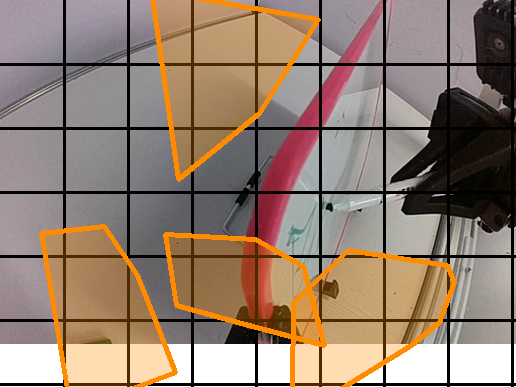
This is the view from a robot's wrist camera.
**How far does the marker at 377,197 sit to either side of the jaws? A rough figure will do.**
right by 6 centimeters

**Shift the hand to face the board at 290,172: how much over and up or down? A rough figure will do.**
right by 0 centimeters; up by 6 centimeters

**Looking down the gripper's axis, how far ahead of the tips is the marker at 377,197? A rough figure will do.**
about 6 centimeters

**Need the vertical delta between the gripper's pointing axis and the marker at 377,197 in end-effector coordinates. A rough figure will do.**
up by 1 centimeter

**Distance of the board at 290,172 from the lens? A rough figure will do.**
about 6 centimeters

